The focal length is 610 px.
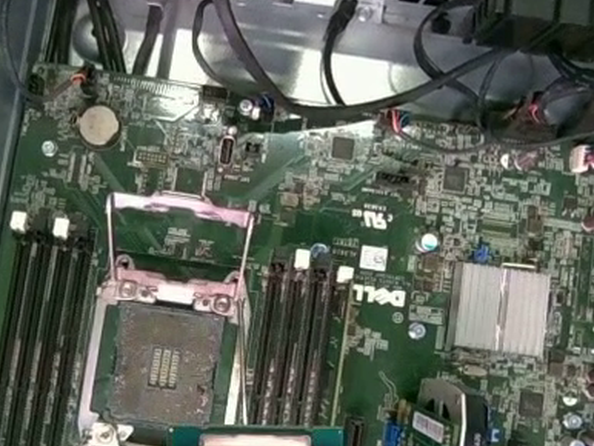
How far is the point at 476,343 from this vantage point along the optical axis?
0.304 metres

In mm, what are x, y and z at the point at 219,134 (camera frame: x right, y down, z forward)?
(-40, -45, 310)

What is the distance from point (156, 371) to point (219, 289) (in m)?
0.050

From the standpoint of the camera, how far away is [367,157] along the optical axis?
0.319 m

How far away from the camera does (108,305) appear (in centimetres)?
28.8

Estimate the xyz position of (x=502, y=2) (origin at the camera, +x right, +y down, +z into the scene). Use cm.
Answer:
(8.0, -8.7, 25.5)

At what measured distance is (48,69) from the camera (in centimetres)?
30.1

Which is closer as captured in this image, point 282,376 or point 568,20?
point 568,20

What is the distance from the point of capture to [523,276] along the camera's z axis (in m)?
0.312

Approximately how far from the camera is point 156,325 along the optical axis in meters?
0.289

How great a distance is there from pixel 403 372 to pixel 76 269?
0.170m

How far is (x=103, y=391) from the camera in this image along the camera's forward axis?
283mm

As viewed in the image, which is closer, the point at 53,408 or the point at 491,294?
the point at 53,408

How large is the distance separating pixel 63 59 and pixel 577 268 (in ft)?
0.944

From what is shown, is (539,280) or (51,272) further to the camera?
(539,280)

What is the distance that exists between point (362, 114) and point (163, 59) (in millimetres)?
109

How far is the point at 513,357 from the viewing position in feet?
1.038
